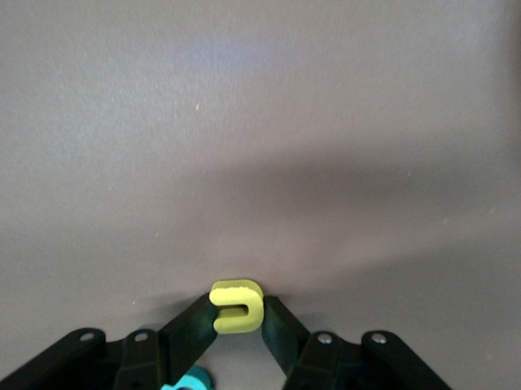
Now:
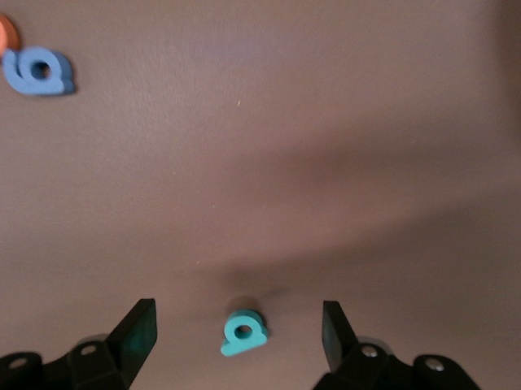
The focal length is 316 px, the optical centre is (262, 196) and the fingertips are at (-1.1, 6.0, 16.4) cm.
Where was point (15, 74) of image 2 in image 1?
out of view
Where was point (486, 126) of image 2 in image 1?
[493, 159]
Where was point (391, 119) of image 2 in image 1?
[385, 142]
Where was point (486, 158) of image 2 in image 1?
[491, 196]
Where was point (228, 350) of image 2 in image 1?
out of view
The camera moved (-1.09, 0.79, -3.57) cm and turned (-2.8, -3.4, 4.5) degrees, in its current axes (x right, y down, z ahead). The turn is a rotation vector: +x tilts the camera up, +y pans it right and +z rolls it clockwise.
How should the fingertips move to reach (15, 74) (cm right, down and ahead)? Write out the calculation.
In image 1: out of view, so can't triangulate
Estimated depth ≈ 17.2 cm
Right of the camera ≈ -13.6 cm
Down from the camera ≈ -6.7 cm
Offset = (right, down, depth) - fingertips = (-13.6, -6.7, 17.2) - (-1.1, 6.0, 16.4) = (-12.5, -12.7, 0.8) cm
Would the fingertips close on that exact spot? no
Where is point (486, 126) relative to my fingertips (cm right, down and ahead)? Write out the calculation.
In image 1: (493, 159)
Lens distortion: small
Corrected for the turn = (493, 159) rotated by (2.8, 3.4, -4.5) degrees = (521, 121)
Shift in x = 521 - 486 = 35 px
Pixels from centre = 521 - 262 = 259 px
Depth = (focal length * move right - pixels from centre * move ahead) / shift = (316 * (-1.09) - 259 * (-3.57)) / 35 = (-344.44 - (-924.63)) / 35 = 580.19 / 35 = 16.6 cm
Right of the camera = (x - centre x) * depth / focal length = (486 - 262) * 16.6 / 316 = 11.8 cm
Down from the camera = (y - centre y) * depth / focal length = (126 - 196) * 16.6 / 316 = -3.7 cm
Offset = (right, down, depth) - fingertips = (11.8, -3.7, 16.6) - (-1.1, 6.0, 16.4) = (12.9, -9.7, 0.2) cm
Would the fingertips close on that exact spot? no
